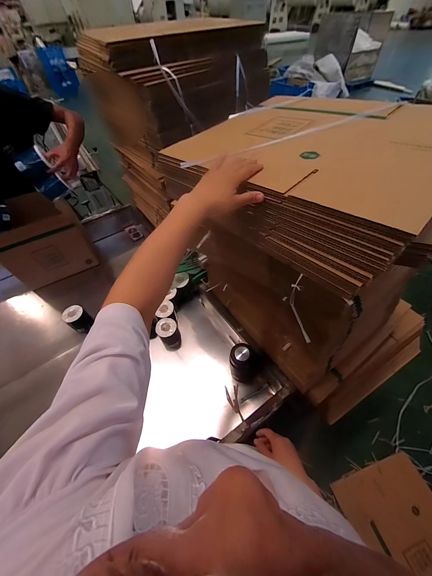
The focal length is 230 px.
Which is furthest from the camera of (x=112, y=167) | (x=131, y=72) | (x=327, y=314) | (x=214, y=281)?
(x=112, y=167)

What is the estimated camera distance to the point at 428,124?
467 millimetres

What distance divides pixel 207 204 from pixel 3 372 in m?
1.28

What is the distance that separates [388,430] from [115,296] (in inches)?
75.12

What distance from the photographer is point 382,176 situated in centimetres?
38.9

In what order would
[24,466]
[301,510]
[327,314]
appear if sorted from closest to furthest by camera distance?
1. [24,466]
2. [301,510]
3. [327,314]

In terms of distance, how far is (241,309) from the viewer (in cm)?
88.8

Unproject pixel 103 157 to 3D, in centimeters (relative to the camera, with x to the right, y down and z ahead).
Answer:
(-111.1, -128.3, 222.6)

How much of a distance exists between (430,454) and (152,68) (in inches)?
93.38

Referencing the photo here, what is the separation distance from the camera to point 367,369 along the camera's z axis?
3.017 feet

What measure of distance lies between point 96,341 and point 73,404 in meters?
0.07

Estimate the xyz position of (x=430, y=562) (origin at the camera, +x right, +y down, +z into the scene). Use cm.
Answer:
(108.8, 139.4, 114.5)

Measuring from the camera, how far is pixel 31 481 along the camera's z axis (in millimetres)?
165

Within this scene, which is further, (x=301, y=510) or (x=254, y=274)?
(x=254, y=274)

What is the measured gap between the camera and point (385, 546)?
3.817ft

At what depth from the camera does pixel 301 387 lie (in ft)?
2.46

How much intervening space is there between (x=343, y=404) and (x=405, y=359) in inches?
13.91

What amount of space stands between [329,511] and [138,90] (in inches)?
41.05

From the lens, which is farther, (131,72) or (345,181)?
(131,72)

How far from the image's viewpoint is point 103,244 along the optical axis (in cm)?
151.9

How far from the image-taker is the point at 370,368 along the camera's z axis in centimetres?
92.3

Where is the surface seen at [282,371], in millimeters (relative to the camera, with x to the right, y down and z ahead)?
(237, 301, 810)

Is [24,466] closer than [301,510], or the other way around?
[24,466]
